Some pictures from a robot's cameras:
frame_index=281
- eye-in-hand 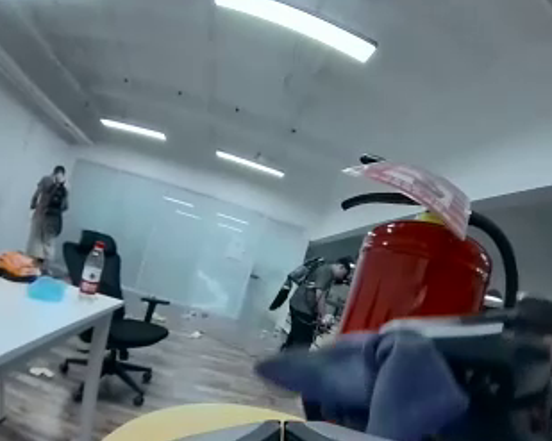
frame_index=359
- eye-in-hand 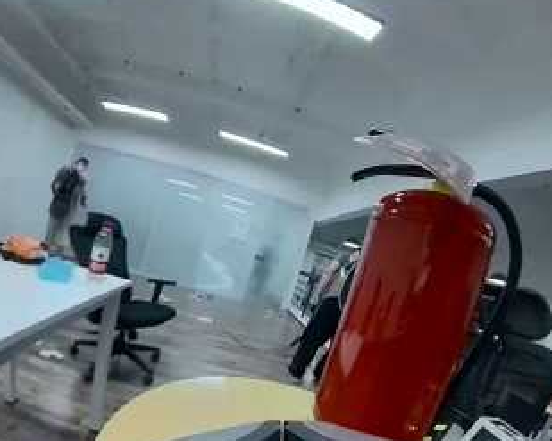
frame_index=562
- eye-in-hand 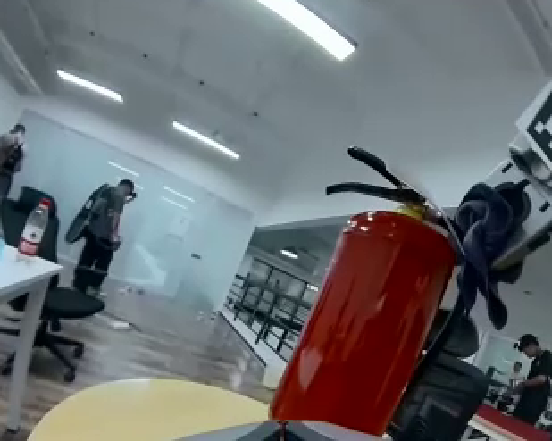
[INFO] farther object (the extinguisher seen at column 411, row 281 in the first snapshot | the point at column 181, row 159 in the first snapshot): the point at column 181, row 159 in the first snapshot
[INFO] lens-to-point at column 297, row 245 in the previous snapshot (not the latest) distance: 5.91m
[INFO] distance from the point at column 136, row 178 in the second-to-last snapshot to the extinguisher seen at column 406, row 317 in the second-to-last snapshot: 6.15m
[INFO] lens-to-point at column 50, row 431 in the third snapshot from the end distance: 0.86m
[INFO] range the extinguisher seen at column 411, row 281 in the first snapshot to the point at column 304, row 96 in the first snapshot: 4.43m
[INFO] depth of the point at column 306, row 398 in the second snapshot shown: 0.58m
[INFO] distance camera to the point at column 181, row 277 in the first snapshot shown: 5.30m
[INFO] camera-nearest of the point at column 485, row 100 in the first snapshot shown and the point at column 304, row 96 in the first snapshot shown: the point at column 485, row 100 in the first snapshot shown
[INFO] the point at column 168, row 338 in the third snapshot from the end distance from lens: 2.98m
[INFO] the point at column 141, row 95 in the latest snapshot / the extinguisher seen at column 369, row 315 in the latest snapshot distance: 6.27m
